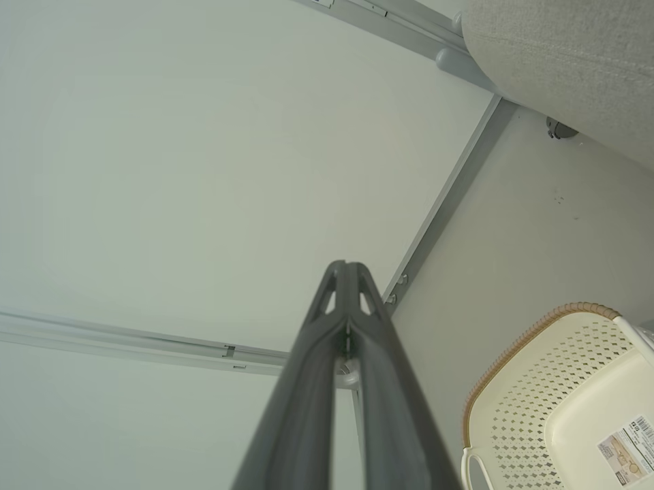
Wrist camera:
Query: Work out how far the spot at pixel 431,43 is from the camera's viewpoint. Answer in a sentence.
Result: Relative to the camera, the spot at pixel 431,43 sits at a depth of 25.6 in.
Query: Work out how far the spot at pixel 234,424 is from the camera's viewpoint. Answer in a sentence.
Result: Relative to the camera, the spot at pixel 234,424 sits at a depth of 34.5 in.
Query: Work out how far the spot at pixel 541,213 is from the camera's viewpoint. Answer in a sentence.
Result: Relative to the camera, the spot at pixel 541,213 sits at a depth of 24.3 in.
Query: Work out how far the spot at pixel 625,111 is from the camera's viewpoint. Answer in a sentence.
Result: Relative to the camera, the spot at pixel 625,111 sits at a depth of 8.2 in.
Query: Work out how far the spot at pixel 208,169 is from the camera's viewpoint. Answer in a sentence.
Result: Relative to the camera, the spot at pixel 208,169 sits at a depth of 30.2 in.
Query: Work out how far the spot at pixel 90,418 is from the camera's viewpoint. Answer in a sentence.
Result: Relative to the camera, the spot at pixel 90,418 sits at a depth of 31.3 in.
